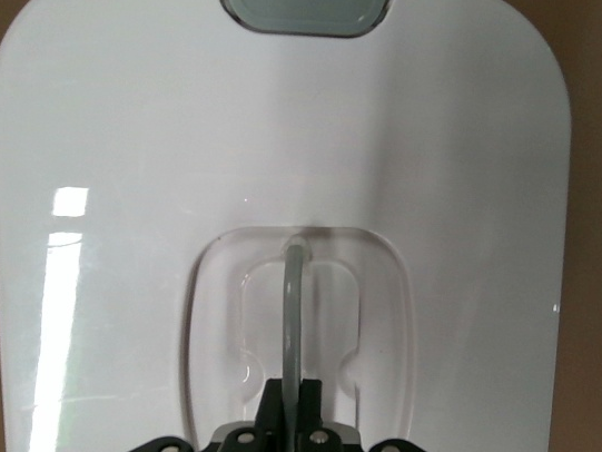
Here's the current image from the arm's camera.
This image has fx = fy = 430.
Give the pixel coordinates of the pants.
Not in view
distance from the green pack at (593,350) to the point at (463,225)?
Not in frame
Which one is more distant from the lens: the point at (302,434) or the lid at (127,194)?
The lid at (127,194)
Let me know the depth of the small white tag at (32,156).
Not in this picture
